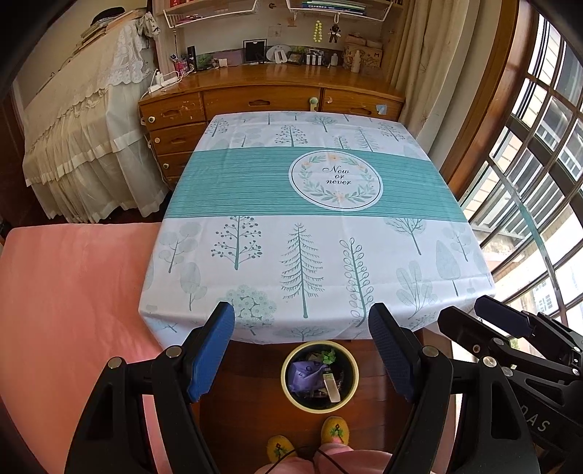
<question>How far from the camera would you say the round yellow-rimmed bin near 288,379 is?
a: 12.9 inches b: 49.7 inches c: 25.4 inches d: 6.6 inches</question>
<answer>c</answer>
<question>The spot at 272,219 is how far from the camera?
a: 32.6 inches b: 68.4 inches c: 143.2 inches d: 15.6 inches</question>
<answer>d</answer>
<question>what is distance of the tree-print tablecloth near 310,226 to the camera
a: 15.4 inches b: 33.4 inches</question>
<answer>a</answer>
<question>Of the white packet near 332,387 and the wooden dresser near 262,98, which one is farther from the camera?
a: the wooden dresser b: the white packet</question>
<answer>a</answer>
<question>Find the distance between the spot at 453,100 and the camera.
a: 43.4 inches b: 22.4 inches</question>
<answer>b</answer>
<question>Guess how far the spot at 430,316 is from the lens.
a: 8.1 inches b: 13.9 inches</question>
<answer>b</answer>
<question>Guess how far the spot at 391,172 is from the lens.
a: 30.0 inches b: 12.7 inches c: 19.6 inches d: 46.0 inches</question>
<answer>c</answer>
